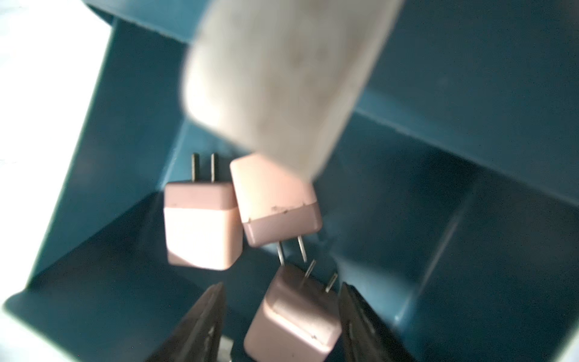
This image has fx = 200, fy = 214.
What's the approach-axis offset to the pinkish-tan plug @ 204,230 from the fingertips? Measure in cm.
2.2 cm forward.
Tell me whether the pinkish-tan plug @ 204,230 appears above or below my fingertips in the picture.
The pinkish-tan plug @ 204,230 appears above the fingertips in the picture.
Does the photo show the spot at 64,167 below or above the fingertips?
The spot at 64,167 appears above the fingertips in the photo.
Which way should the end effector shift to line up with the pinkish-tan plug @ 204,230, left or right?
The pinkish-tan plug @ 204,230? left.
